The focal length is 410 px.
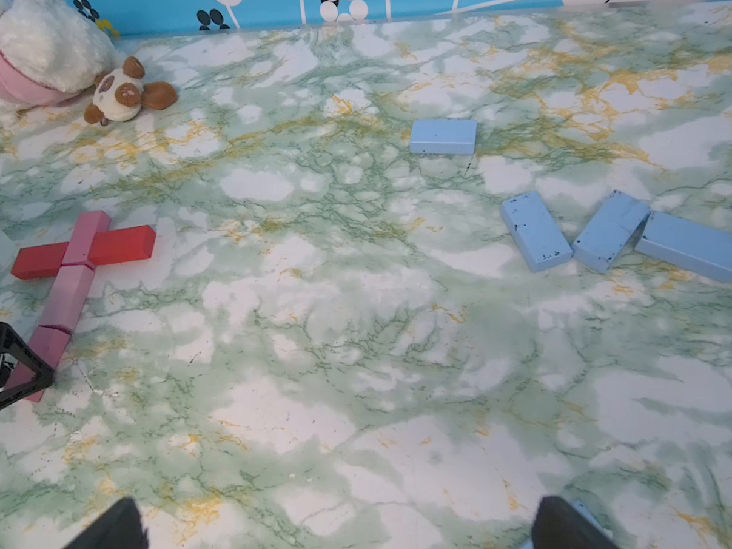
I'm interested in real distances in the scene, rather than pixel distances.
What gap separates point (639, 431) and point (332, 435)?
0.653 feet

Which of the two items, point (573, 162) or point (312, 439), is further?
point (573, 162)

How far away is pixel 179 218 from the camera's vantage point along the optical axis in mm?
407

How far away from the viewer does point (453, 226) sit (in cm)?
36.3

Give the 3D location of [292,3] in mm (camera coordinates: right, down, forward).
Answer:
(-104, -346, 560)

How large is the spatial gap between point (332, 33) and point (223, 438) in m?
0.463

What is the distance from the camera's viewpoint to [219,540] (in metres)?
0.263

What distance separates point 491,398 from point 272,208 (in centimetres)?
25.1

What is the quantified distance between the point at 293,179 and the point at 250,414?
22.0 centimetres

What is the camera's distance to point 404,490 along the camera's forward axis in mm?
269

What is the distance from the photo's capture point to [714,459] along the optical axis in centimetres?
26.5

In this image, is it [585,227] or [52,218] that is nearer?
[585,227]

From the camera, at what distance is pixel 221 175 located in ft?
1.404

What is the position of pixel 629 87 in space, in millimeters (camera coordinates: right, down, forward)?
(248, -165, 419)

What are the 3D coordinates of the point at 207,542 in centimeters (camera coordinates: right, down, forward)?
(-10.8, 17.0, 26.2)

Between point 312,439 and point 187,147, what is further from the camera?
point 187,147

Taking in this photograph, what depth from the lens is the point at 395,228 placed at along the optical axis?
36.9cm

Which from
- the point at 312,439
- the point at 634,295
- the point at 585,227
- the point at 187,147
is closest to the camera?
the point at 312,439

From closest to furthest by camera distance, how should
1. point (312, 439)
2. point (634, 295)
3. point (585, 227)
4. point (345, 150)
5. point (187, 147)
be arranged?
point (312, 439), point (634, 295), point (585, 227), point (345, 150), point (187, 147)

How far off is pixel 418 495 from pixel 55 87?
583 millimetres

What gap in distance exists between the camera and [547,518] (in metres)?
0.087

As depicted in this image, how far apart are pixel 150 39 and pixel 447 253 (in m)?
0.543

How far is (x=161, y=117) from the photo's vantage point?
0.488 metres
